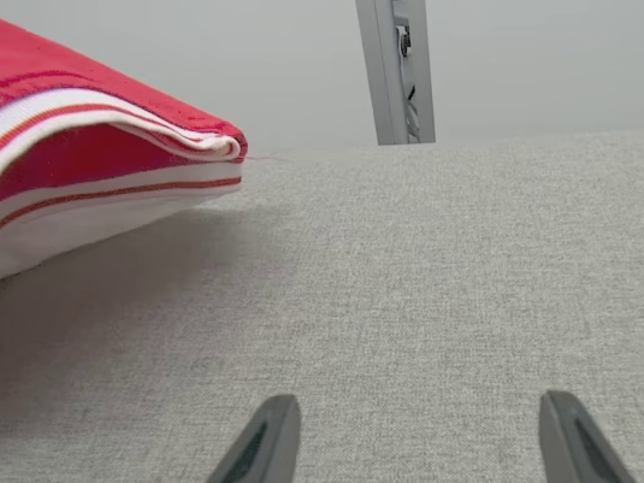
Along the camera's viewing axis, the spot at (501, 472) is 150 mm out.
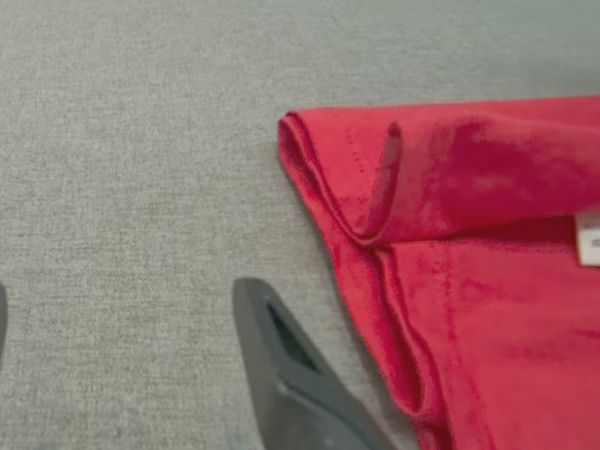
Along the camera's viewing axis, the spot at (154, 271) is 167 mm out.
